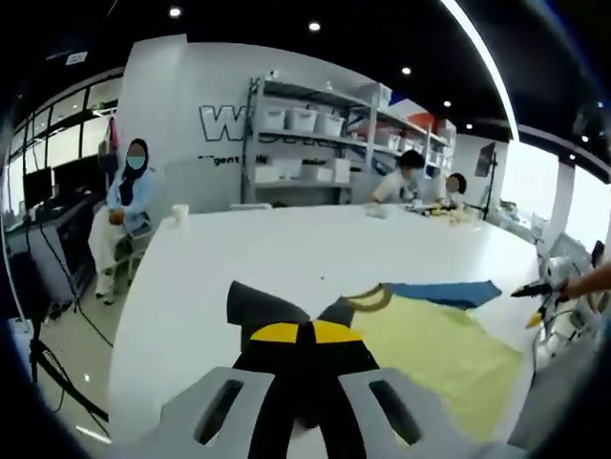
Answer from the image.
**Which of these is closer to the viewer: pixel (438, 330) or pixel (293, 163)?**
pixel (438, 330)

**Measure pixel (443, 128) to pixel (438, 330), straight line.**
5.19 meters

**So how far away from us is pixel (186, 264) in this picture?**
0.47 meters

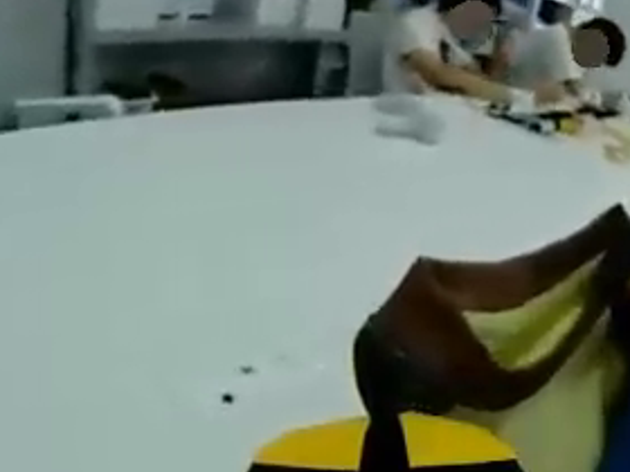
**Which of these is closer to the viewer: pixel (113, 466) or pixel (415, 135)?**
pixel (113, 466)

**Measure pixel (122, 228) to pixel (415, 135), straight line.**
0.60 meters

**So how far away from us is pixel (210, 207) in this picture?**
0.57 meters

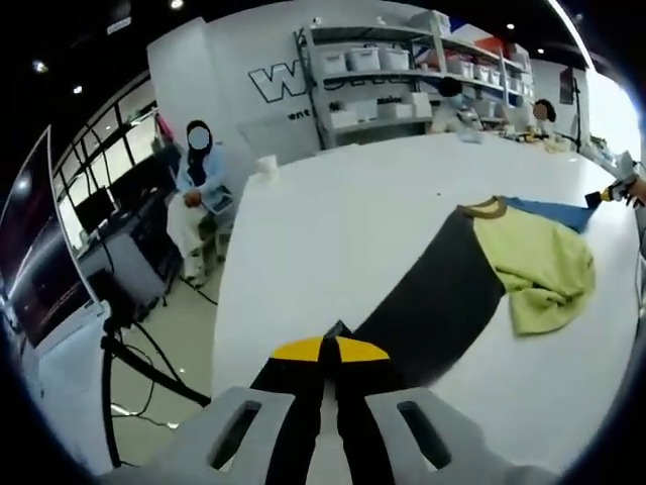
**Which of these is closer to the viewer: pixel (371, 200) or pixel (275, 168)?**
pixel (371, 200)

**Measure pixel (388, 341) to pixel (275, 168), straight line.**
0.69 meters

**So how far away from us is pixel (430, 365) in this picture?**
0.18 meters

